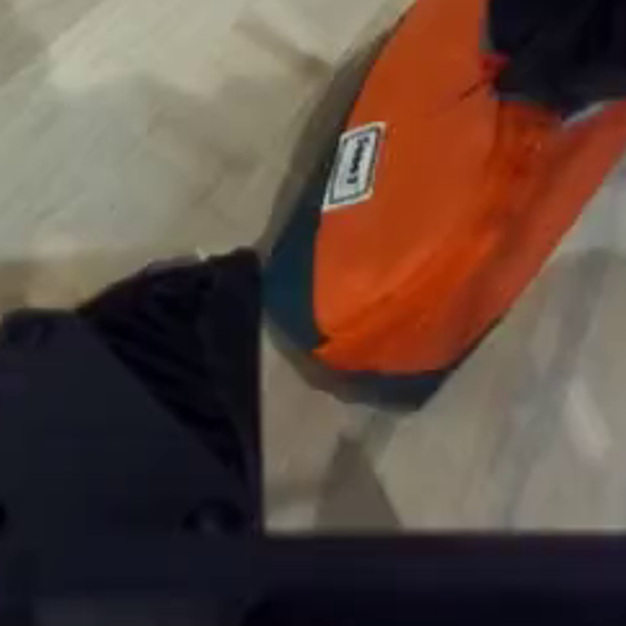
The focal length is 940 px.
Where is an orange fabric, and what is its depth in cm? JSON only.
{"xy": [435, 249], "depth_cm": 29.3}
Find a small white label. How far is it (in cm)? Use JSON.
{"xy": [350, 192], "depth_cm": 33.1}
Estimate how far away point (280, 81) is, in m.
0.408
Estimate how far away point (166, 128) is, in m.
0.368
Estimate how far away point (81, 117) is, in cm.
35.2
